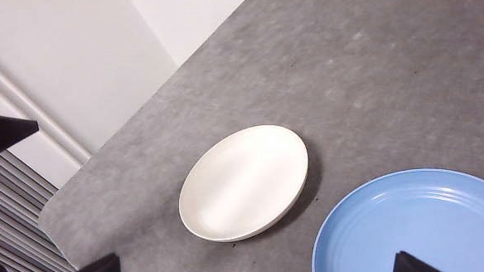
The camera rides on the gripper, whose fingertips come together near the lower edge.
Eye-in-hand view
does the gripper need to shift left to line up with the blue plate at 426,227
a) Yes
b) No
b

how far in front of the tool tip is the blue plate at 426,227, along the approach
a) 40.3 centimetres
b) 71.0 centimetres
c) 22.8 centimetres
c

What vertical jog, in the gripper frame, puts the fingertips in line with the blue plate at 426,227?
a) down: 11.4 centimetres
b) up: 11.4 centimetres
a

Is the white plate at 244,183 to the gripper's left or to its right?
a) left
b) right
a

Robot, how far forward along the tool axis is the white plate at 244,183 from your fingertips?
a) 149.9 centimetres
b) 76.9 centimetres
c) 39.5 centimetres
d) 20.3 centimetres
c

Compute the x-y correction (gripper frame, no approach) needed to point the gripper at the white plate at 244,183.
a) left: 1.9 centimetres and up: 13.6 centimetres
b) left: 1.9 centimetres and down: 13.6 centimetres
b

